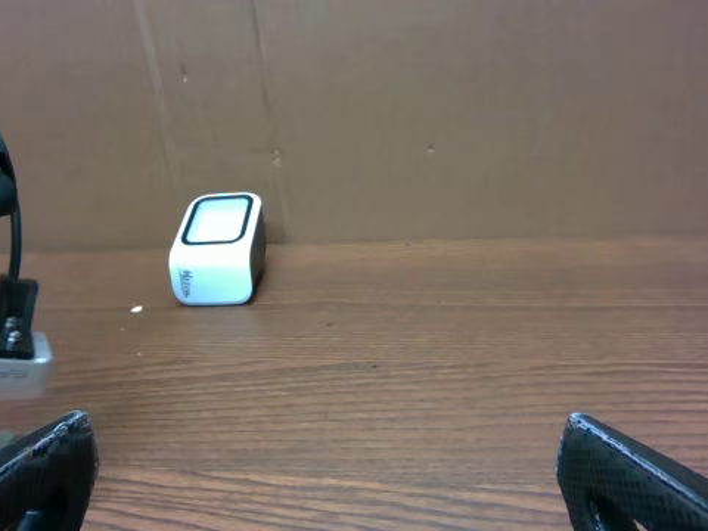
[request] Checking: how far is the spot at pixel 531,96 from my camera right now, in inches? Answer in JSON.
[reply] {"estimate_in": 21.8}
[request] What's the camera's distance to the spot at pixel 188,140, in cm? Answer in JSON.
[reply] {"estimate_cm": 61.0}
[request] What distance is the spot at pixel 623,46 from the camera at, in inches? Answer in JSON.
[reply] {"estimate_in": 20.6}
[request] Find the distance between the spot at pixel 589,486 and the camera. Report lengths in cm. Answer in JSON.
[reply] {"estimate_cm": 8.7}
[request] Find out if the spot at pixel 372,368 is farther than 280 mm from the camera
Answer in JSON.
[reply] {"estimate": true}
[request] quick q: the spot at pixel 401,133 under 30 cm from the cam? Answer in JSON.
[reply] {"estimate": false}
